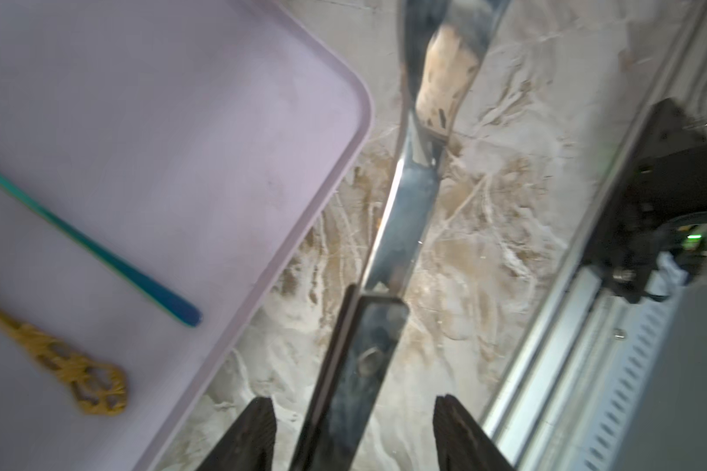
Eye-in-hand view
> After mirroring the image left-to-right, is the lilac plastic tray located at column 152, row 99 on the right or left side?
right
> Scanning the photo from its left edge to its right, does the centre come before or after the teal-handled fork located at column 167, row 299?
after
